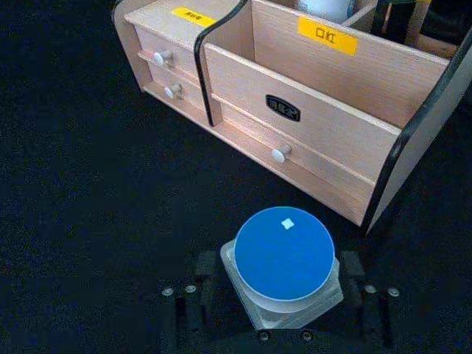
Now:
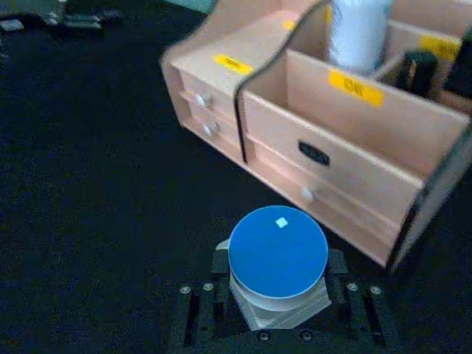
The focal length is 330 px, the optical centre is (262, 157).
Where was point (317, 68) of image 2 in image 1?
[286, 16]
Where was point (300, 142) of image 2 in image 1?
[269, 97]
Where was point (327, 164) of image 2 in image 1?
[298, 119]
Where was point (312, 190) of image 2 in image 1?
[283, 151]
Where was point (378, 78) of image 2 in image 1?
[351, 24]
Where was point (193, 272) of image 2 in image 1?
[158, 244]
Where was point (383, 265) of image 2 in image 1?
[359, 225]
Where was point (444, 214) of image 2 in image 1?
[421, 171]
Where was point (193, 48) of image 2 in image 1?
[148, 0]
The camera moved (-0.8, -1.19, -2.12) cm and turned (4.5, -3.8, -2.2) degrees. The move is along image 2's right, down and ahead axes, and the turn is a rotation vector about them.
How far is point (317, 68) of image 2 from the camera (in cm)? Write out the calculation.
In image 1: (286, 16)
Lens distortion: small
Without the rotation = (286, 16) rotated by (-4.5, 3.8, 2.2) degrees = (312, 46)
Shift in y = 46 - 68 = -22 px
Pixels from centre = 46 - 157 = -111 px
Depth = (focal length · move down - pixels from centre · move ahead) / shift = (330 · (-1.19) - (-111) · (-2.12)) / (-22) = (-392.7 - 235.32) / (-22) = -628.02 / (-22) = 28.5 cm
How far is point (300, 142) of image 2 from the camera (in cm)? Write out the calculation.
In image 1: (269, 97)
Lens distortion: small
Without the rotation = (269, 97) rotated by (-4.5, 3.8, 2.2) degrees = (293, 124)
Shift in y = 124 - 142 = -18 px
Pixels from centre = 124 - 157 = -33 px
Depth = (focal length · move down - pixels from centre · move ahead) / shift = (330 · (-1.19) - (-33) · (-2.12)) / (-18) = (-392.7 - 69.96) / (-18) = -462.66 / (-18) = 25.7 cm
